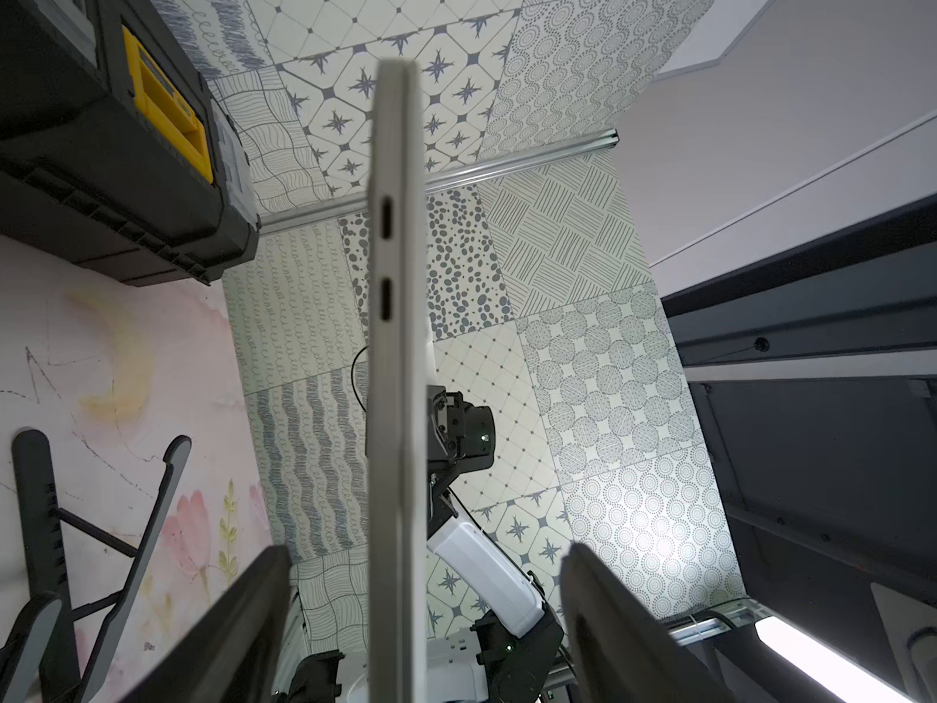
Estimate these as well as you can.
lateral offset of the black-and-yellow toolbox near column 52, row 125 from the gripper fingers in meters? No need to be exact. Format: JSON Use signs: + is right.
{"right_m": -0.24}
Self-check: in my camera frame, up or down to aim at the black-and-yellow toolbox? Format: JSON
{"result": "up"}
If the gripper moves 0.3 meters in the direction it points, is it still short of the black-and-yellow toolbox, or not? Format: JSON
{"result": false}
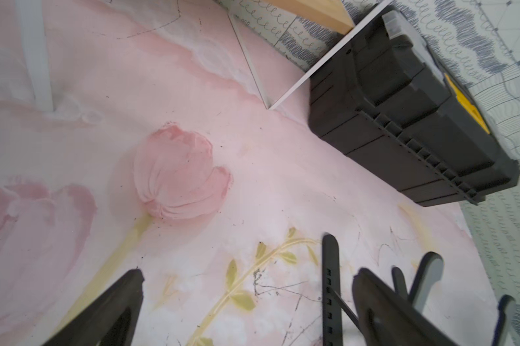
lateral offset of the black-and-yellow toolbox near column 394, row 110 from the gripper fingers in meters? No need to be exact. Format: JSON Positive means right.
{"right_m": 0.22}
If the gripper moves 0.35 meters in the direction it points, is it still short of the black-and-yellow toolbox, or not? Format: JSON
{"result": false}
